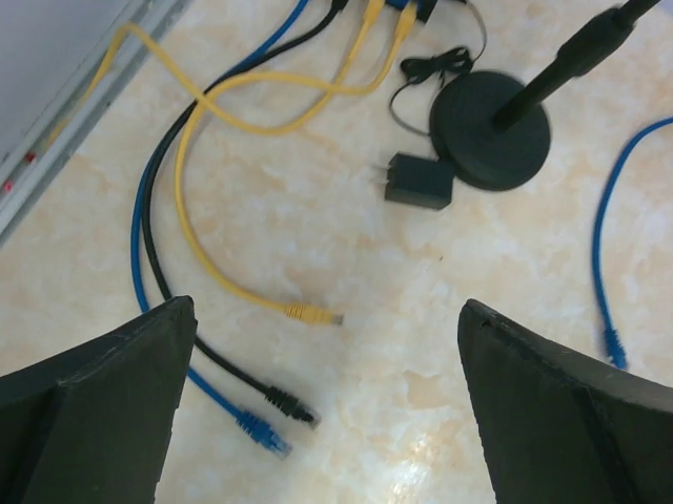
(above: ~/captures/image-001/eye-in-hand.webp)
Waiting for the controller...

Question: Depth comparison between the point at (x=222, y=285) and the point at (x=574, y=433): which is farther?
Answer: Between the point at (x=574, y=433) and the point at (x=222, y=285), the one that lies farther from the camera is the point at (x=222, y=285).

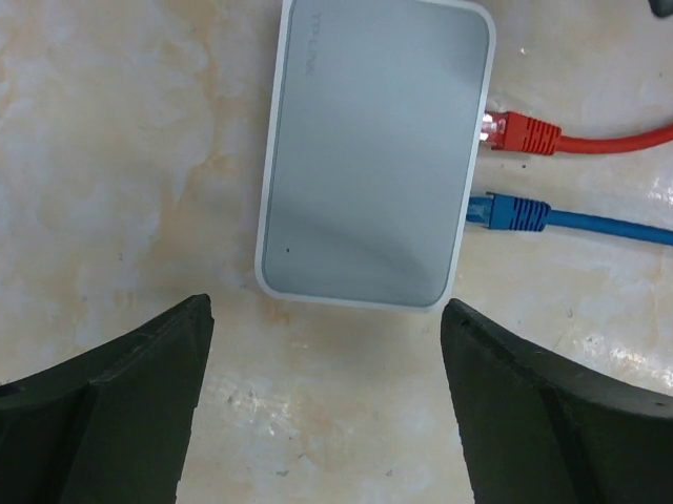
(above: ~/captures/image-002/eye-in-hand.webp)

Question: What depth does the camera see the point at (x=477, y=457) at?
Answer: The distance from the camera to the point at (x=477, y=457) is 11.4 centimeters.

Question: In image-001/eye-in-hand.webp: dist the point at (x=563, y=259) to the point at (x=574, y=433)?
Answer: The distance separating the point at (x=563, y=259) and the point at (x=574, y=433) is roughly 35.7 centimeters.

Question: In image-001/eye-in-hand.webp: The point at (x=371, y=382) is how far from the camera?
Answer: The z-distance from the camera to the point at (x=371, y=382) is 34.9 centimeters.

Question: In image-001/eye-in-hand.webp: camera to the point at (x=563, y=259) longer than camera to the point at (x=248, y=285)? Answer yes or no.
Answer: Yes

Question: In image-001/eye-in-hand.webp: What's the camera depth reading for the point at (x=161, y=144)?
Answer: The range from the camera to the point at (x=161, y=144) is 33.1 centimeters.

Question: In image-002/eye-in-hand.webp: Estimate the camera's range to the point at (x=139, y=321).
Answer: Looking through the camera, the point at (x=139, y=321) is about 17.3 centimeters away.

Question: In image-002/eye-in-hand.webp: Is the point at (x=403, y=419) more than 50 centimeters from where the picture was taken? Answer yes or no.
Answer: No

